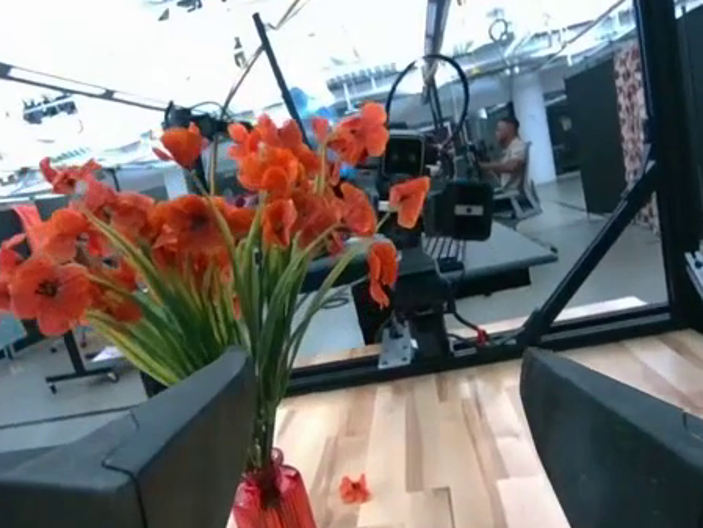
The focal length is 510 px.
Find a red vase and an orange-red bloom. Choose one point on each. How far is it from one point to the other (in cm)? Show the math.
Red vase: pixel (271, 509), depth ≈ 34.2 cm
Orange-red bloom: pixel (49, 285), depth ≈ 23.9 cm
Offset across the image ≈ 17.7 cm
Depth offset = 34.2 − 23.9 = 10.3 cm
Total distance = √(offset across the image² + depth offset²) = √(17.7² + 10.3²) = 20.5 cm
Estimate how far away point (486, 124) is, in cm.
501.1
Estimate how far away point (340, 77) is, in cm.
470.8
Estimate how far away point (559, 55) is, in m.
4.956
